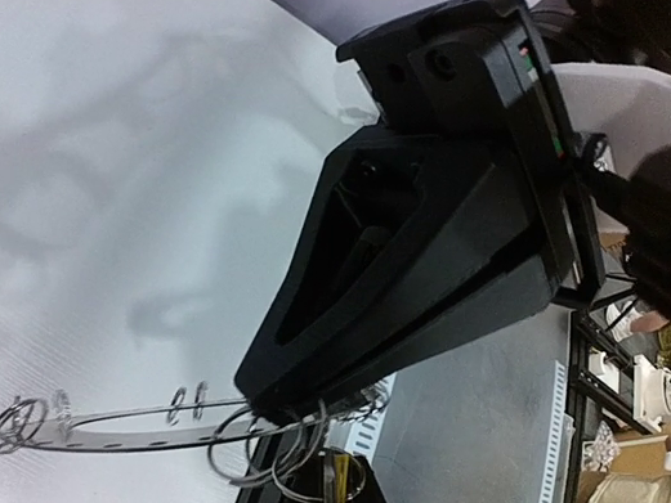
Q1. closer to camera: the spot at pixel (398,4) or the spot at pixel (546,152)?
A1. The spot at pixel (546,152)

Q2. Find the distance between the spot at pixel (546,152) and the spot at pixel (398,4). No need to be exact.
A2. Approx. 0.62 m

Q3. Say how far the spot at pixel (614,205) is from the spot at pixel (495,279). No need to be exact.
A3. Approx. 0.03 m

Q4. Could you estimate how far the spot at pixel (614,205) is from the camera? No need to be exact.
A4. Approx. 0.09 m

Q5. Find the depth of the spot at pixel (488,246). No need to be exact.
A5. Approx. 0.09 m

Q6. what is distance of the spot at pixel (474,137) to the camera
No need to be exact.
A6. Approx. 0.10 m

